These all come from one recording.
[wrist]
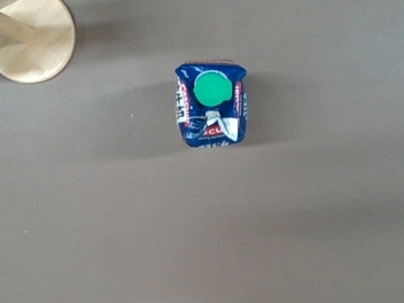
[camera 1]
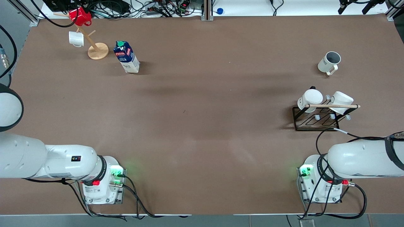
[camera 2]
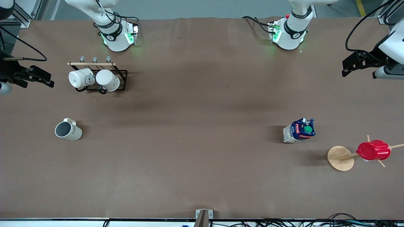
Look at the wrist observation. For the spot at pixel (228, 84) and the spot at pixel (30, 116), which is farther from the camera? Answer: spot at pixel (30, 116)
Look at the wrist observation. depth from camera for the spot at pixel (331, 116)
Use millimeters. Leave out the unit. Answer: 616
